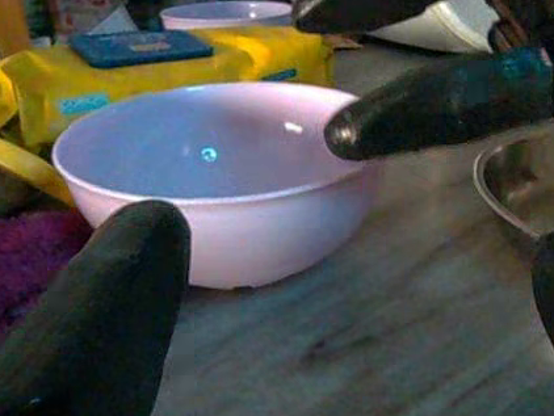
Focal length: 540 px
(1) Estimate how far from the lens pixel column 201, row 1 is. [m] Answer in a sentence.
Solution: The z-distance from the camera to pixel column 201, row 1 is 0.657 m.
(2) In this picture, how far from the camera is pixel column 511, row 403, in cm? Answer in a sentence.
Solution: Pixel column 511, row 403 is at a depth of 16.9 cm.
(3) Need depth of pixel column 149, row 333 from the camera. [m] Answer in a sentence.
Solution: Measured from the camera, pixel column 149, row 333 is 0.080 m away.
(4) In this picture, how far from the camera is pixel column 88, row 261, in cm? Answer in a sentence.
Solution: Pixel column 88, row 261 lies at roughly 7.4 cm from the camera.
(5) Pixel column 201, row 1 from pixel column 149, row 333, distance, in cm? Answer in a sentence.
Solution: A straight line from pixel column 201, row 1 to pixel column 149, row 333 would be 64.3 cm long.
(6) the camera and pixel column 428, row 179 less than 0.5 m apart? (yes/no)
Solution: Yes.
